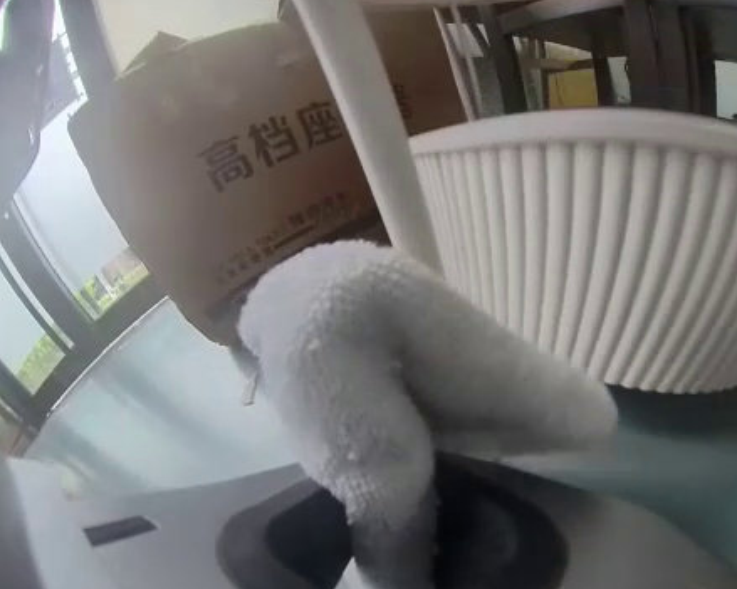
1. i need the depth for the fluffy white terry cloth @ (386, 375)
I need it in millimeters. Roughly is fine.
~64 mm
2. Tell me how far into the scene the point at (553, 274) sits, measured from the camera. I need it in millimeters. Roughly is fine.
~112 mm
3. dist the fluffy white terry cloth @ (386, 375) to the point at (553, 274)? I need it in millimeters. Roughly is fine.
~107 mm
